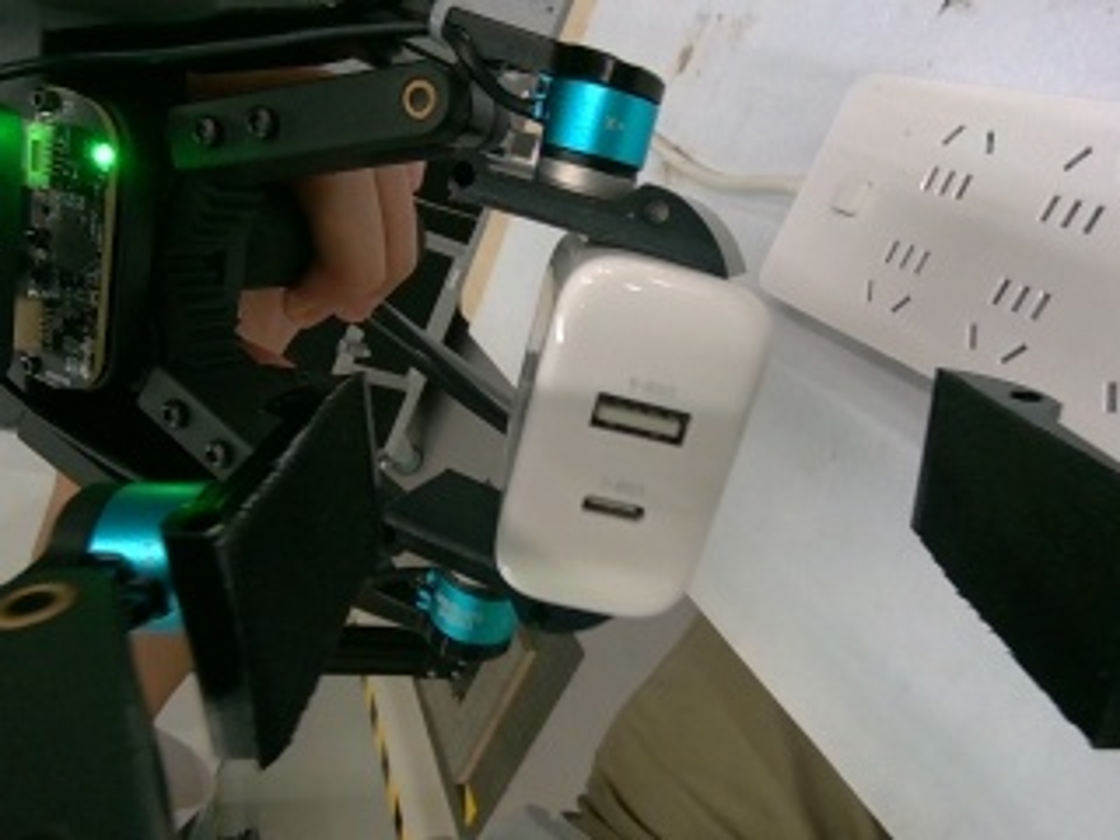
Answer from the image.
Prompt: What would the white plug adapter near x=642, y=369 measure tip to tip? Round it.
Response: 2 in

Prompt: Depth to the white plug adapter near x=642, y=369, please. Round it.
Response: 4 in

Prompt: What does the white plug adapter near x=642, y=369 measure across? Round it.
Response: 1 in

